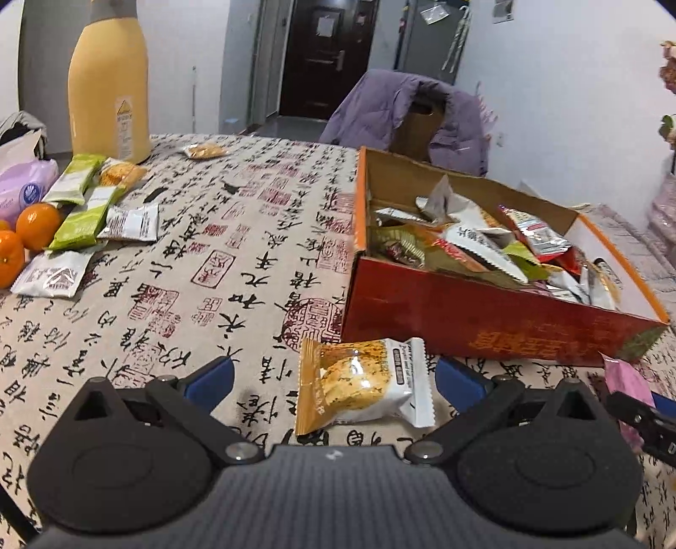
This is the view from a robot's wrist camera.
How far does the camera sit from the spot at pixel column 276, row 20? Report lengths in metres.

Around 2.824 m.

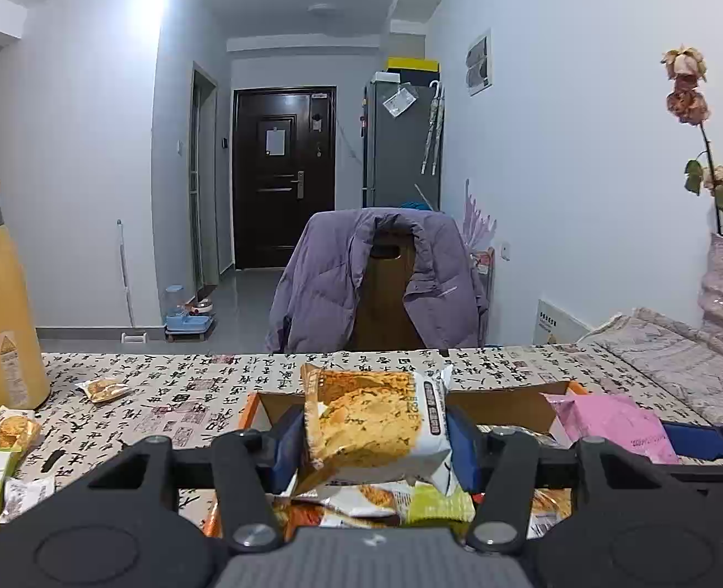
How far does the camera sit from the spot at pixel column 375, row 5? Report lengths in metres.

Around 3.120 m.

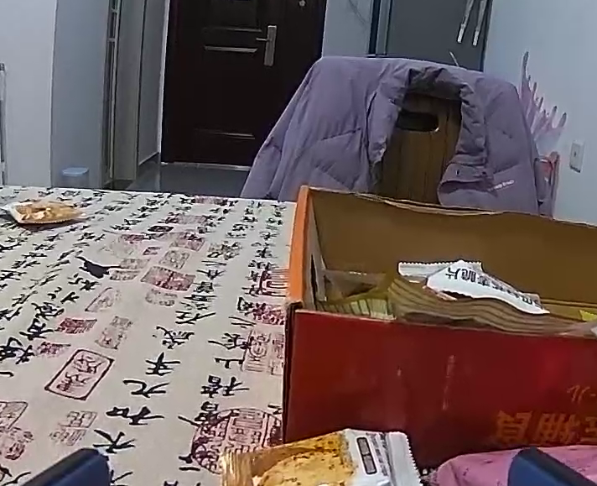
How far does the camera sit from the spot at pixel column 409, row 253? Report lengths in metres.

Around 0.458 m.

